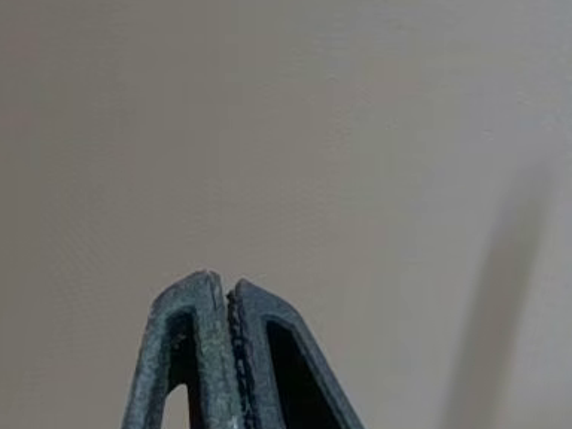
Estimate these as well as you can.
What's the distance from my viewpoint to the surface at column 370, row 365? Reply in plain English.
That's 54.1 cm.
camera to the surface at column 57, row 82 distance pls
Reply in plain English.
42.2 cm or so.
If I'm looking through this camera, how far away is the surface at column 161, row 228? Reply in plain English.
Close to 47.1 cm.
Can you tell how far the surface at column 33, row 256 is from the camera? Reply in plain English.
Its depth is about 46.4 cm.
